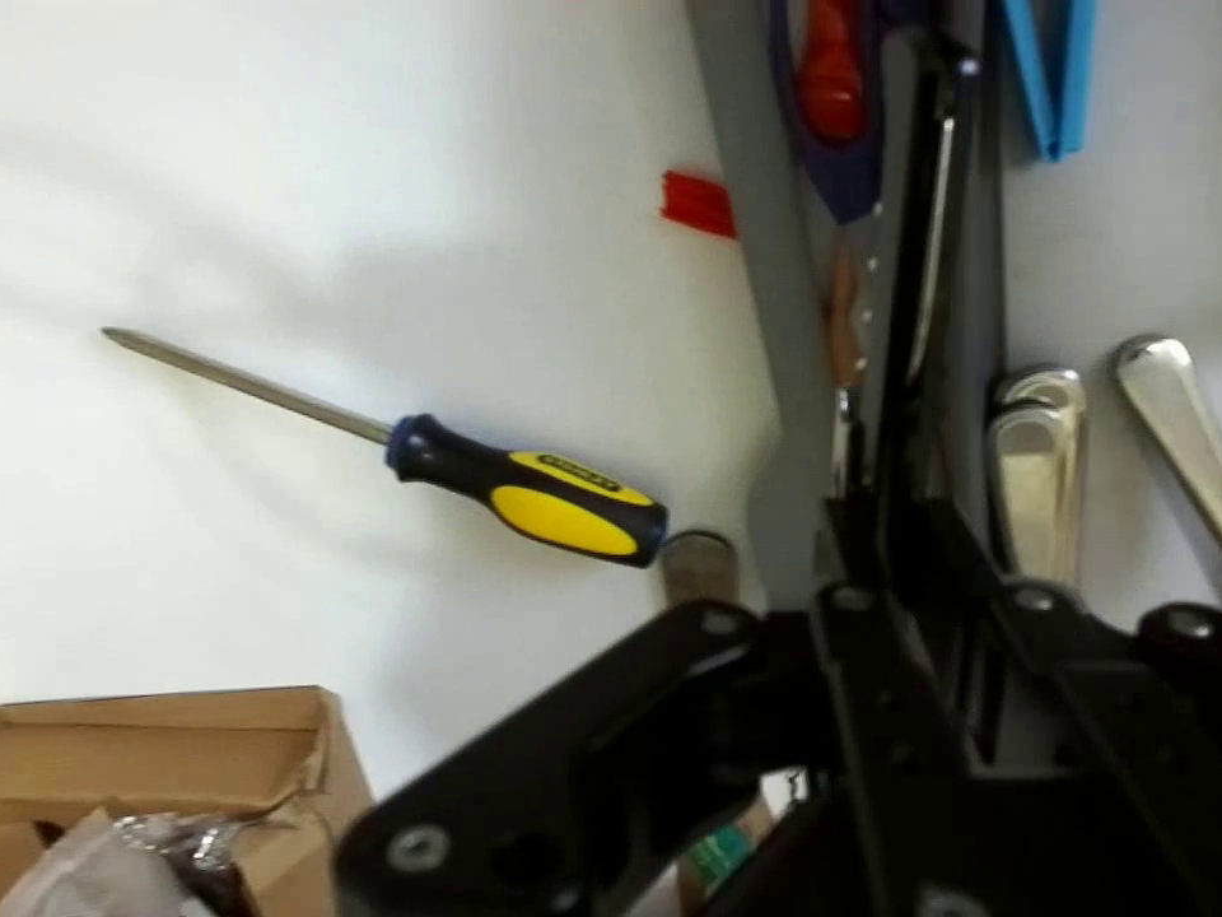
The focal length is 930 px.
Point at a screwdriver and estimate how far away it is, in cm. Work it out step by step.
Location: (558, 501)
Opposite edges: (101, 330), (662, 540)
Apparent span = sqrt((662 - 101)^2 + (540 - 330)^2) = 599 px
Actual span: about 19.6 cm
Distance from the camera = focal length * actual span / apparent span = 930 * 19.6 / 599 = 30.4 cm
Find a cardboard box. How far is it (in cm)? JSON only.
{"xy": [234, 753], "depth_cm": 36.6}
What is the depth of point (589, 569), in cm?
34.0
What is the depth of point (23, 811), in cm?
35.1
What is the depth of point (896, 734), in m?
0.09
